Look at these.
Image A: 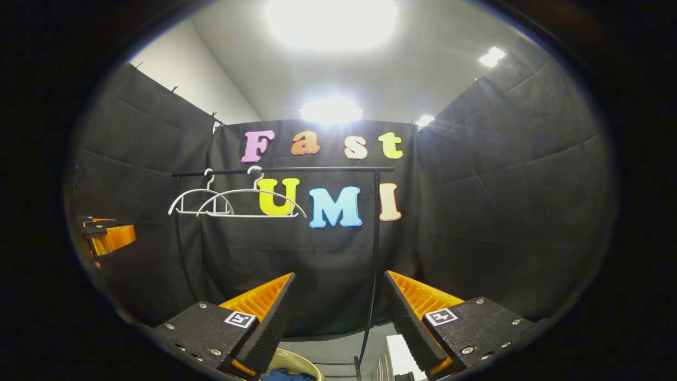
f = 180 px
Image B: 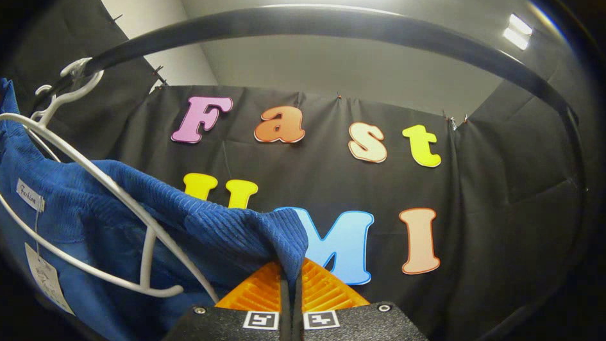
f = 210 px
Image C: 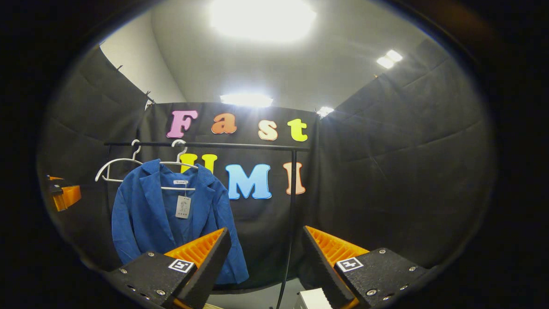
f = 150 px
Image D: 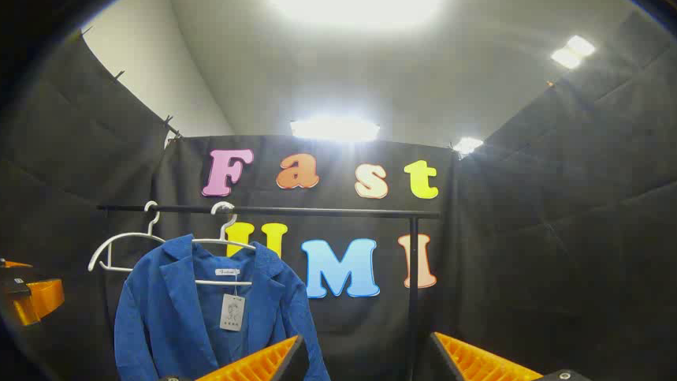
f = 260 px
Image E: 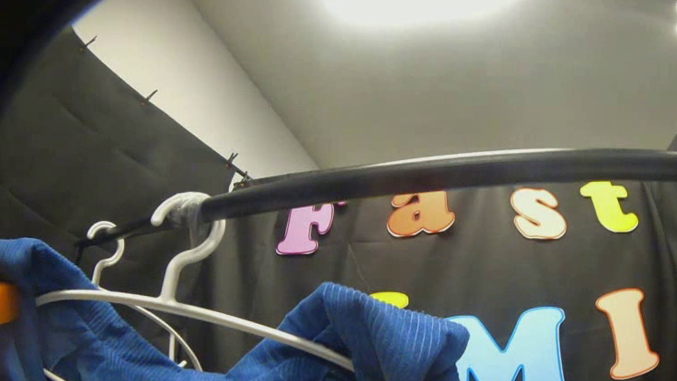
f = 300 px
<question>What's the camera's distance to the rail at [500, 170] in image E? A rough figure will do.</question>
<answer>113 millimeters</answer>
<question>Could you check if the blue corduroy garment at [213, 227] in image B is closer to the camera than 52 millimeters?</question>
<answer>no</answer>
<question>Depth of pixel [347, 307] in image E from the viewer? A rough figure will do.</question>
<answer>127 millimeters</answer>
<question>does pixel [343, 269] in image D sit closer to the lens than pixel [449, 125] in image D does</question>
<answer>yes</answer>
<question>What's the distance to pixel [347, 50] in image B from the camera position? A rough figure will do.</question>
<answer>1799 millimeters</answer>
